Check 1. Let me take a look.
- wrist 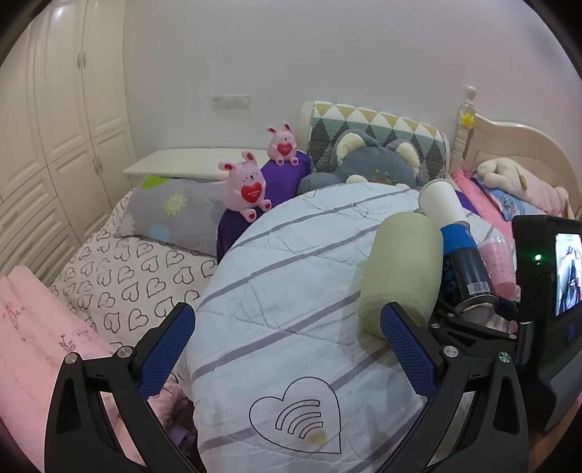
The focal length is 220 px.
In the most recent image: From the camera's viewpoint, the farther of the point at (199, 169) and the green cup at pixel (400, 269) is the point at (199, 169).
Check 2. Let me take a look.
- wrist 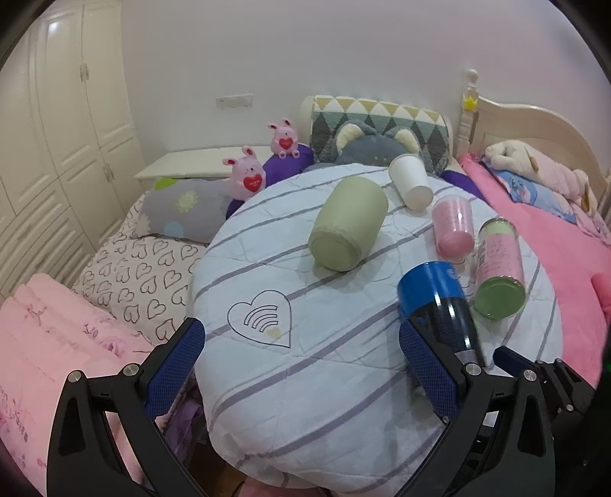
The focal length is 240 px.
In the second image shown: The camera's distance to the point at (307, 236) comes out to 30.5 cm.
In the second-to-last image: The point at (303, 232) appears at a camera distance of 27.3 cm.
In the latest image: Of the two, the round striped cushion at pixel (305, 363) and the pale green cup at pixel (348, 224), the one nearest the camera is the round striped cushion.
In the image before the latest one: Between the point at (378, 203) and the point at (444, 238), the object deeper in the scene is the point at (378, 203).
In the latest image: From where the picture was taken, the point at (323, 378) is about 17.3 cm away.
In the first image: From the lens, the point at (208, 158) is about 113.5 cm away.
